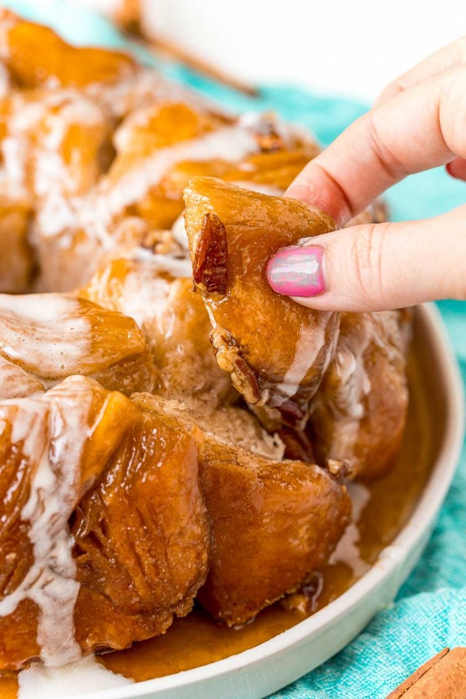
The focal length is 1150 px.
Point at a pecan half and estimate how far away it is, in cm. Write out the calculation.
Pixel: (211, 256)
Endpoints: (210, 292), (212, 212)
Size in pixels = √((212 − 210)² + (292 − 212)²) = 80 px
Real size ≈ 1.8 cm
Distance = focal length × real size / size in pixels = 1150 × 1.8 / 80 = 25.9 cm
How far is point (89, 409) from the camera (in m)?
0.244
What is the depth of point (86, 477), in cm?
24.4
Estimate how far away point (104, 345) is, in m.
0.273
